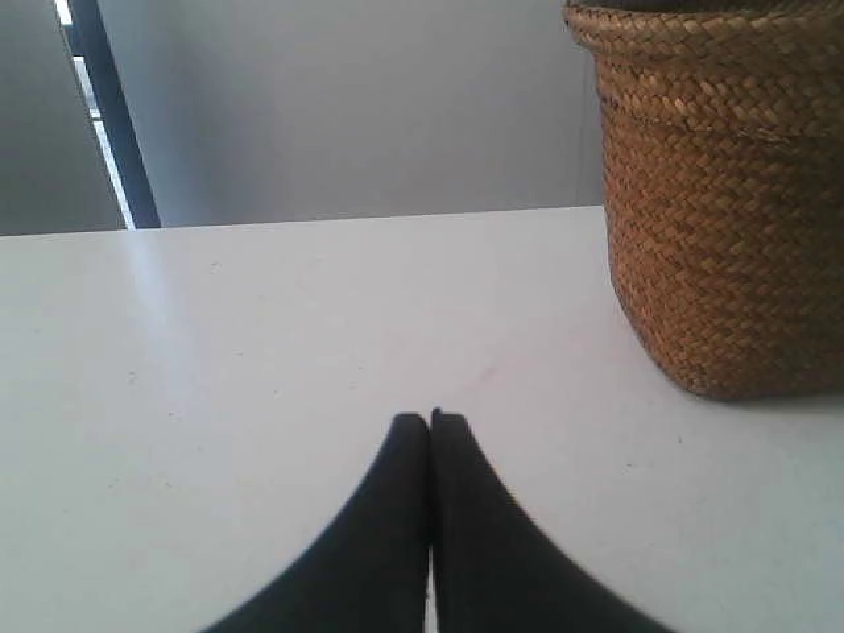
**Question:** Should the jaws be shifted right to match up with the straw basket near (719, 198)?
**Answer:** yes

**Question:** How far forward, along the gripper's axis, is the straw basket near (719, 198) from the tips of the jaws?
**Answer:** about 24.1cm

